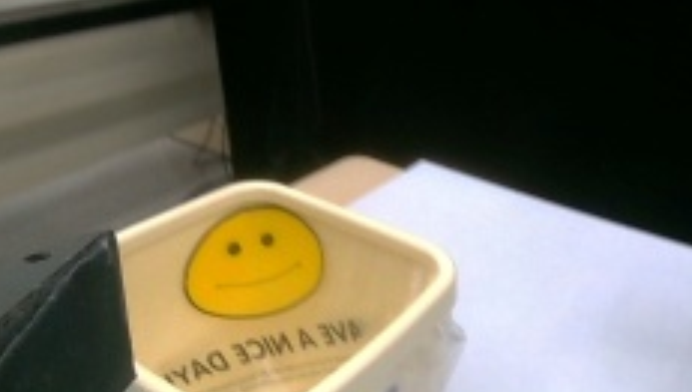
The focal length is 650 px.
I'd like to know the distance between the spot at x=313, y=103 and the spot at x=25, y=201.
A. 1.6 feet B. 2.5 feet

B

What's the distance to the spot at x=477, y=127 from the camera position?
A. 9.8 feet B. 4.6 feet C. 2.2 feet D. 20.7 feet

B

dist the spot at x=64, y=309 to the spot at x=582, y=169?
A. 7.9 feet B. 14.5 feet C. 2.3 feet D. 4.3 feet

D

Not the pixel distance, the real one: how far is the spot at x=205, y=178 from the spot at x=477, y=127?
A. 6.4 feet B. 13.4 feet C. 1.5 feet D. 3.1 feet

D

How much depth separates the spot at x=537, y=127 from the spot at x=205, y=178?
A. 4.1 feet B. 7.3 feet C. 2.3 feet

C

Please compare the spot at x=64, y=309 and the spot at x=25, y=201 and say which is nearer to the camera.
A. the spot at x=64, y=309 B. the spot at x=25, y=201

A

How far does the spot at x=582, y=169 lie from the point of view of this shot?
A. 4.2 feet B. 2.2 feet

A

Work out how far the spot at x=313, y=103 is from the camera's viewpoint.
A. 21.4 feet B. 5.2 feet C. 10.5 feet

B

